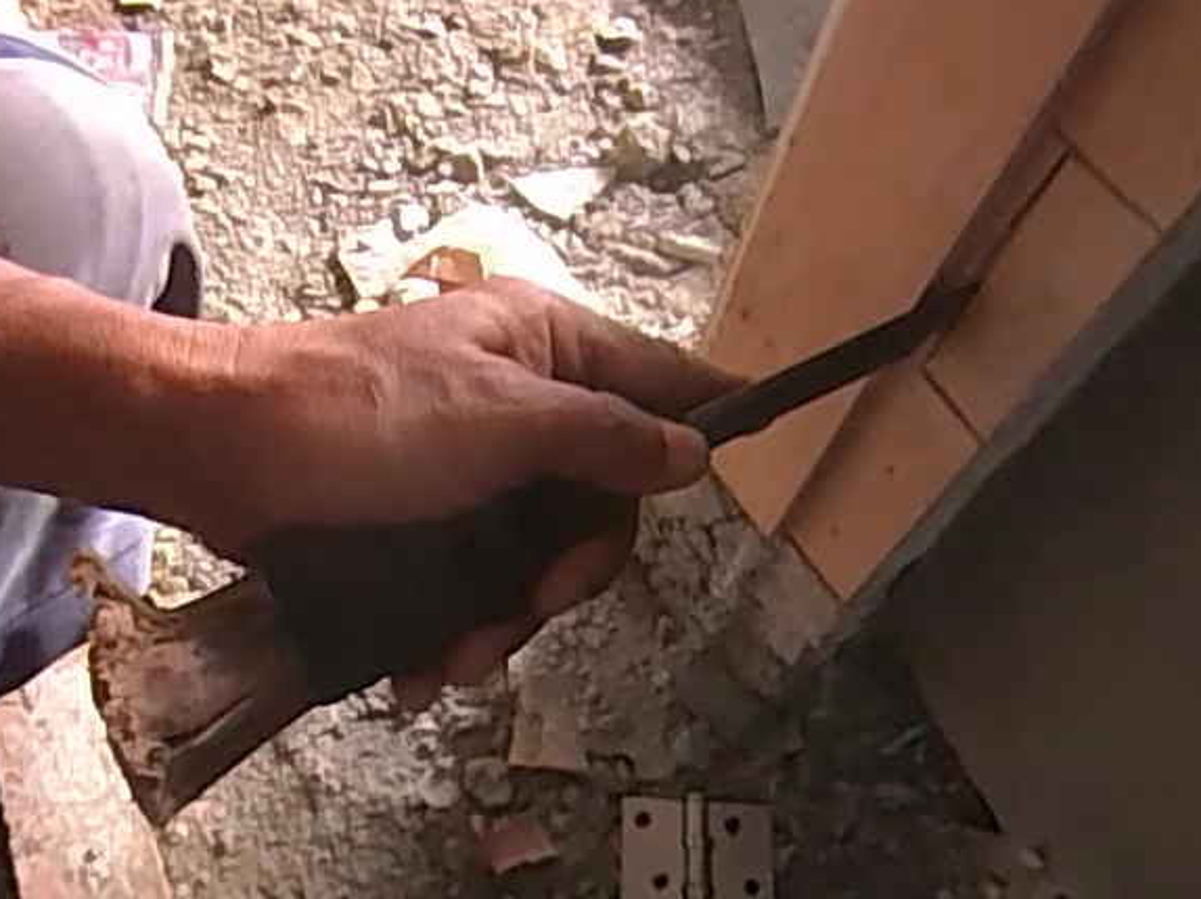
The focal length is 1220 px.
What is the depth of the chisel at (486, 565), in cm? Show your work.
Edge pixels: (131, 789), (974, 284)
Real span: about 24.2 cm
Span in pixels = sqrt((974 - 131)^2 + (789 - 284)^2) = 983 px
Distance = focal length * real span / span in pixels = 1220 * 24.2 / 983 = 30.0 cm
